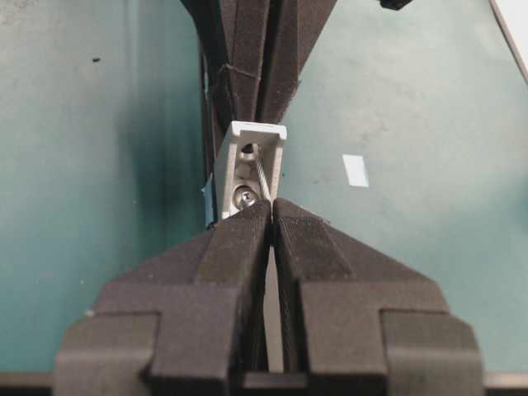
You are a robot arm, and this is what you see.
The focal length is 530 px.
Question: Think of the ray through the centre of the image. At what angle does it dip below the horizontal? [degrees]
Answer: about 56 degrees

